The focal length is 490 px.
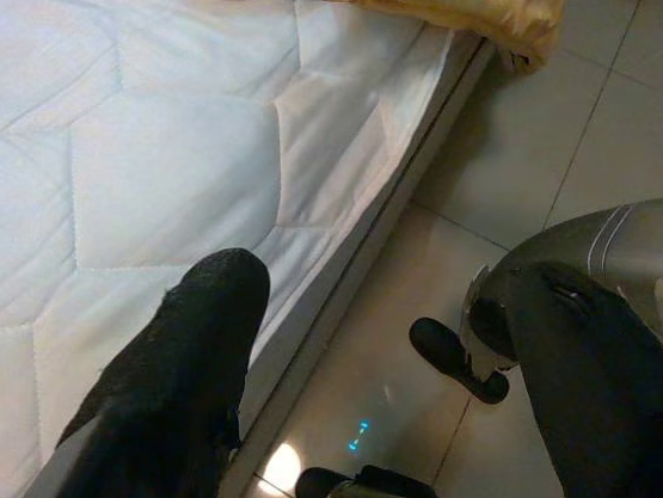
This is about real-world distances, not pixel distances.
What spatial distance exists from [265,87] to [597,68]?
99.6 cm

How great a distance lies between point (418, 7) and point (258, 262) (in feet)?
1.059

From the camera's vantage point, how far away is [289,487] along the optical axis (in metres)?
0.746

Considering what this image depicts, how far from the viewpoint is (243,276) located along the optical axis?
0.303 ft

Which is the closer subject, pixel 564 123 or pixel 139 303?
pixel 139 303

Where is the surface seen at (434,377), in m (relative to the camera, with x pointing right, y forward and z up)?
(0.170, 0.812, -0.214)

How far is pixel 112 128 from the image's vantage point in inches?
10.84

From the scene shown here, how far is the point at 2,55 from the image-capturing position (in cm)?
28.6

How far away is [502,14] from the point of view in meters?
0.417

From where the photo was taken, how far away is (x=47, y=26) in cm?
29.4

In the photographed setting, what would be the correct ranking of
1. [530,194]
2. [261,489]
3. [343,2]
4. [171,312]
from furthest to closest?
[530,194] → [261,489] → [343,2] → [171,312]

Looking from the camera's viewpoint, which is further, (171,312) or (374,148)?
(374,148)

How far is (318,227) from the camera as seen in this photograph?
34.6 cm

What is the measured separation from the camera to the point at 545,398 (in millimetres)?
84

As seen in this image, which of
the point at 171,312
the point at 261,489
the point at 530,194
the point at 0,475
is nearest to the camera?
the point at 171,312

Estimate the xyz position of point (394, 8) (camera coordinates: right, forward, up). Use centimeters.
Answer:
(4.5, 34.7, 17.2)

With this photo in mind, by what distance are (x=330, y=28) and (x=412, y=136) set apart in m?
0.102

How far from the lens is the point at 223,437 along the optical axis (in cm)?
7.9

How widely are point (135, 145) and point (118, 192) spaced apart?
0.029 m

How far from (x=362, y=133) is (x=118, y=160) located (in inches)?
6.47

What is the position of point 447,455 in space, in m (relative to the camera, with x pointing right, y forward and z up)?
(0.183, 0.774, -0.326)

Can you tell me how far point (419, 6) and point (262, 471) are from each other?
26.53 inches

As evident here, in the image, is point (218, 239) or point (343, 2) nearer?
point (218, 239)
